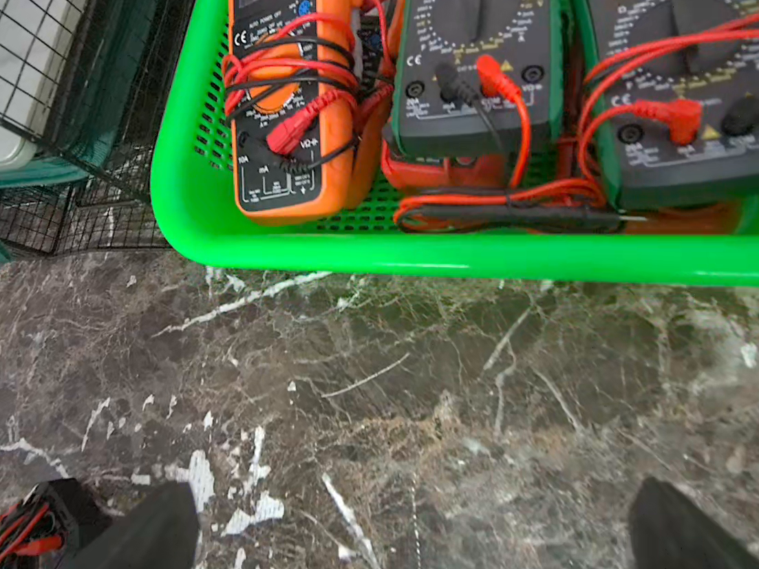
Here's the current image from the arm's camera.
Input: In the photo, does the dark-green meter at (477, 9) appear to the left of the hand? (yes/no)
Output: no
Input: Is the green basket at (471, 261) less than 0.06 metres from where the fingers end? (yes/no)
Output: no
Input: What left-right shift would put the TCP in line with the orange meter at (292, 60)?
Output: 0.065 metres left
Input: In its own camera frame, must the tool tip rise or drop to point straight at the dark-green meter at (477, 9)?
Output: up
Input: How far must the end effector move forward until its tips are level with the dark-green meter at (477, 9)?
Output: about 0.188 metres
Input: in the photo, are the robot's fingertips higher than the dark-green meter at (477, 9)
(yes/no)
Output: no
